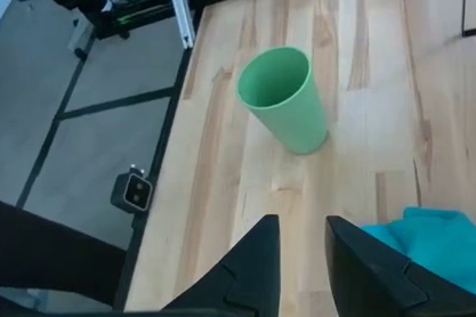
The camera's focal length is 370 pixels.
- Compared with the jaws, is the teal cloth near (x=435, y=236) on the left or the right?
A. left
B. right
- B
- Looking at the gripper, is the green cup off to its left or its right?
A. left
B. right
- A
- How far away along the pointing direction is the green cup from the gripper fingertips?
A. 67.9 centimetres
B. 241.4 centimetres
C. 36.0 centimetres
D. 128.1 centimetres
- C
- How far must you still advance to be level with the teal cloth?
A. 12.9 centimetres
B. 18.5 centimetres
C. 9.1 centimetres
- B
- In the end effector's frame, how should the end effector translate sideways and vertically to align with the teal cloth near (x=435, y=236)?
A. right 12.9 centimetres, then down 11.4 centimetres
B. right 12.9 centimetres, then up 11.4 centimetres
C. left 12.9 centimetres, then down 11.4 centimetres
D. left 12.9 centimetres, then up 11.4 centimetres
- A
